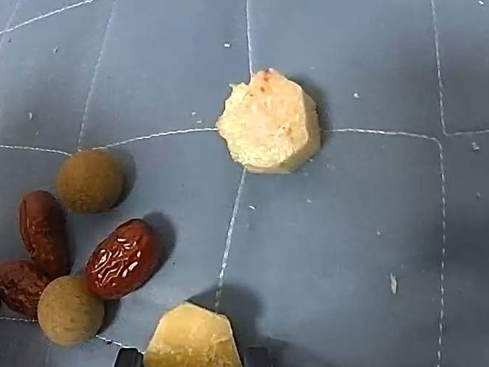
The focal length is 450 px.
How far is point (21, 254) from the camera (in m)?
0.165
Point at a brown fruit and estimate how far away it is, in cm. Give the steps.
Pixel: (126, 258)
Opposite edges: (93, 292), (154, 231)
Size in pixels = √((154 - 93)² + (292 - 231)²) = 86 px
Physical size ≈ 2.8 cm
Distance from the camera = focal length · physical size / size in pixels = 450 · 2.8 / 86 = 14.7 cm
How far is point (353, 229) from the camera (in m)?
0.116
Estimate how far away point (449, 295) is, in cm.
10.0
